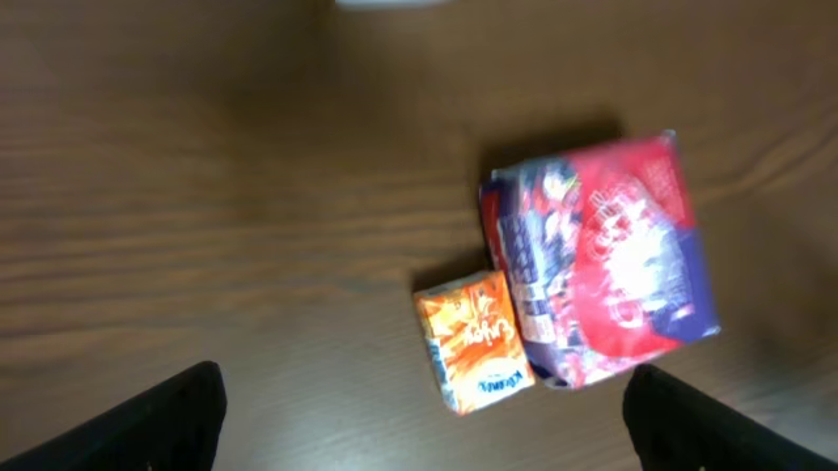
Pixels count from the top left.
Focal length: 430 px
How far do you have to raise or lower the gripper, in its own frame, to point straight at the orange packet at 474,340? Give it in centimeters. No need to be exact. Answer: 9 centimeters down
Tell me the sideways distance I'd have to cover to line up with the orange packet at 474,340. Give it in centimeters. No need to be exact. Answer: 3 centimeters right
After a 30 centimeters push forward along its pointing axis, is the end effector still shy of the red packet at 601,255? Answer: no
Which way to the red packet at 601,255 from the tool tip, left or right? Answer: right
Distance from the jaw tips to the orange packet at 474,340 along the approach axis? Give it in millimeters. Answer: roughly 122 millimeters
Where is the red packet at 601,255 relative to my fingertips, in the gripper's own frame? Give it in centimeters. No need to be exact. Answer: 10 centimeters right, then 4 centimeters down, then 14 centimeters forward
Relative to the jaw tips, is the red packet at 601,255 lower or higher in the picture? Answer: higher
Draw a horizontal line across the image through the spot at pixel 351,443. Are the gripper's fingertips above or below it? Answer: above
